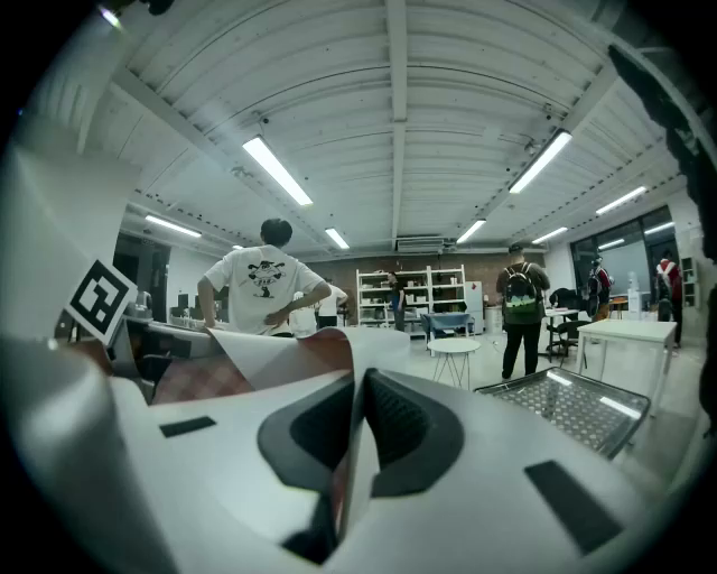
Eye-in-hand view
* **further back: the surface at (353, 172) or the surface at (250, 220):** the surface at (250, 220)
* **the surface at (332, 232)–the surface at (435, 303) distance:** 3.14 metres
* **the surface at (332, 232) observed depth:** 3.35 metres
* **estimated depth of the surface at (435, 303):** 4.31 metres
